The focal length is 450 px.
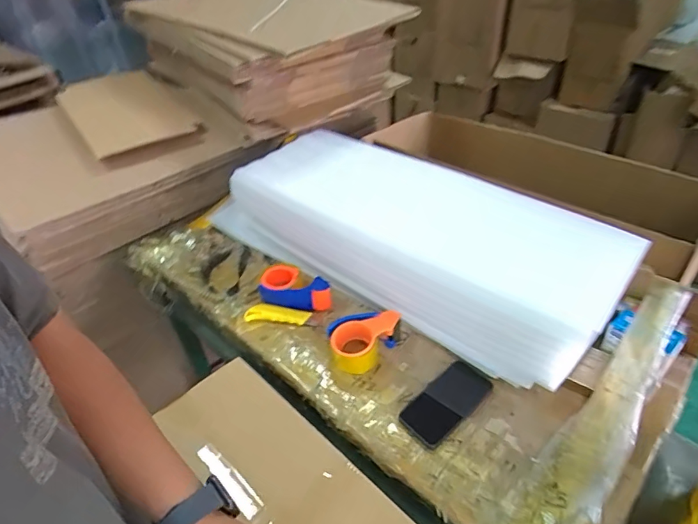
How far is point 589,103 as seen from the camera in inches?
77.49

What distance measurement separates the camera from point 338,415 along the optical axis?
74.6 cm

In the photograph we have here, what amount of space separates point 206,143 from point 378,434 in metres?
0.972

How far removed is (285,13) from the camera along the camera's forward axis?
1.389m

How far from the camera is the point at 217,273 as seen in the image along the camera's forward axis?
1032mm

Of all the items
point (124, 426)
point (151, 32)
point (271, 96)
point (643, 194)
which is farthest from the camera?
point (151, 32)

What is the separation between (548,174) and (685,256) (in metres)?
0.491

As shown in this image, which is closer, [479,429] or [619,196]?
[479,429]

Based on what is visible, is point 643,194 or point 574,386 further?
point 643,194

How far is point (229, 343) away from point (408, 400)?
45.4 centimetres

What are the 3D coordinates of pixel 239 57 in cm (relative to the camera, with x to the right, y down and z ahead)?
(-24.5, -45.7, 100.1)

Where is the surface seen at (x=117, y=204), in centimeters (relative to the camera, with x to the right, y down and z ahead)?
(-50.6, -12.5, 97.6)

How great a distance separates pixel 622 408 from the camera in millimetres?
659

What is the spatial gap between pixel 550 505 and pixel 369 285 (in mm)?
444

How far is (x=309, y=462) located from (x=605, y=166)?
36.76 inches

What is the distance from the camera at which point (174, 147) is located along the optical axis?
3.950 feet

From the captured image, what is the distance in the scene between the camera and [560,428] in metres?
0.680

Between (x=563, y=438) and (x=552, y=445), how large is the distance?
19 millimetres

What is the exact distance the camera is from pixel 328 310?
2.981 feet

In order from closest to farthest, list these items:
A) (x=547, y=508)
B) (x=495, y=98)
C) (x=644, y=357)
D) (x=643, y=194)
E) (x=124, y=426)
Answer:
(x=124, y=426)
(x=547, y=508)
(x=644, y=357)
(x=643, y=194)
(x=495, y=98)

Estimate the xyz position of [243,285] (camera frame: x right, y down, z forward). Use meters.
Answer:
(-0.243, 0.055, 1.034)

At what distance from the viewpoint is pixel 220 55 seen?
103.2cm

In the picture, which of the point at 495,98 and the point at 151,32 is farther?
the point at 495,98
